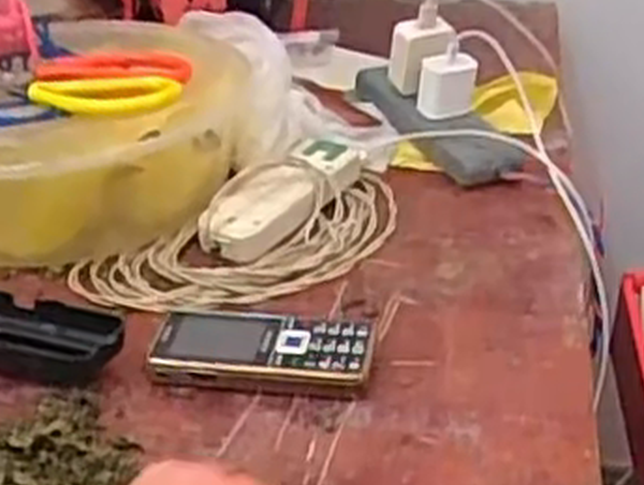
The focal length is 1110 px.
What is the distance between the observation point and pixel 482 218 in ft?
2.52

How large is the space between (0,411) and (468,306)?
0.28 m

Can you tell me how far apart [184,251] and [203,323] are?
135 millimetres

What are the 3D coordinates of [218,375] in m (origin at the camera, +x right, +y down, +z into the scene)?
(-0.057, 0.074, 0.614)

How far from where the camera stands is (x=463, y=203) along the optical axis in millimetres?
792

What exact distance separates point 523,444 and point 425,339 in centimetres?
10.7

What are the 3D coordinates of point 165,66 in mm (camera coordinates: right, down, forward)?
(-108, -122, 778)

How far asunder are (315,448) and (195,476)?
1.115ft

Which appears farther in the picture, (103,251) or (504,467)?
(103,251)

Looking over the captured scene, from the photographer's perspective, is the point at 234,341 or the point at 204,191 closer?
the point at 234,341

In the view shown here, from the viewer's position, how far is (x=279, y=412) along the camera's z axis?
0.60 metres

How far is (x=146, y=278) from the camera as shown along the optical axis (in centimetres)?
71.8

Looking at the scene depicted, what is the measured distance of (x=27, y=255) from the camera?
75.2 centimetres

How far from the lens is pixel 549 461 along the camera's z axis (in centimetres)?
55.3

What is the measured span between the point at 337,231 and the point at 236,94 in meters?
0.12

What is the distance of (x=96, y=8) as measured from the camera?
102.1cm

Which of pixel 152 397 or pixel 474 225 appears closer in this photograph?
pixel 152 397

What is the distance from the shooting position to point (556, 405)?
59.7 centimetres

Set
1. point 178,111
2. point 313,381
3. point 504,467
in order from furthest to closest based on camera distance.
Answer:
point 178,111, point 313,381, point 504,467

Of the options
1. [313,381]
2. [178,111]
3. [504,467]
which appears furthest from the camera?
[178,111]

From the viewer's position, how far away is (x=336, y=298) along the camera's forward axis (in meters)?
0.69

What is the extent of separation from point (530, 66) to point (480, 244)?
0.23 meters

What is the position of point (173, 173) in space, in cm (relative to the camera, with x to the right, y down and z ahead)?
(-9.6, -4.5, 72.3)
